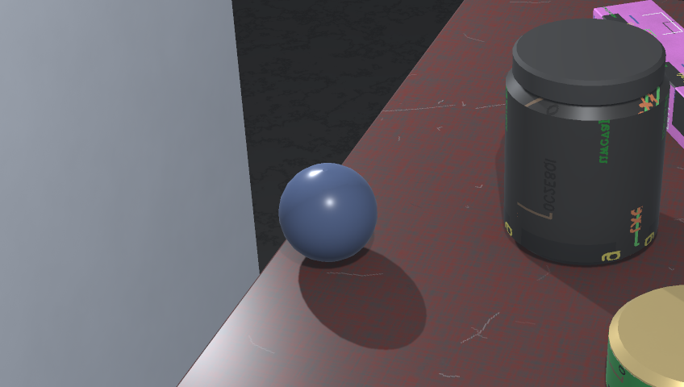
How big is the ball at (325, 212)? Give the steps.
Actual size ≈ 5.4 cm
Edges: (278, 212), (377, 212)
Size in pixels = 377 - 278 = 99 px
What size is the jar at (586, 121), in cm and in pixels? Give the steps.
Actual size ≈ 13.5 cm
Edges: (581, 265), (590, 19)
Size in pixels = √((590 - 581)² + (265 - 19)²) = 246 px
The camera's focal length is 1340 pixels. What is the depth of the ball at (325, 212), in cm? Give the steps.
Distance = focal length · actual size / size in pixels = 1340 · 5.4 / 99 = 73.1 cm
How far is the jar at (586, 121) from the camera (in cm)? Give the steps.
Distance = focal length · actual size / size in pixels = 1340 · 13.5 / 246 = 73.5 cm
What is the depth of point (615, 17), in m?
0.928
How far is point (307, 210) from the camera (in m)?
0.719
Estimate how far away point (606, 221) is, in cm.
71.5
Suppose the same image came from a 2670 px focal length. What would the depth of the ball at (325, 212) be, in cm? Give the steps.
Distance = focal length · actual size / size in pixels = 2670 · 5.4 / 99 = 145.6 cm
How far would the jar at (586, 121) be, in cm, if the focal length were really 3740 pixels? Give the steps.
Distance = focal length · actual size / size in pixels = 3740 · 13.5 / 246 = 205.2 cm
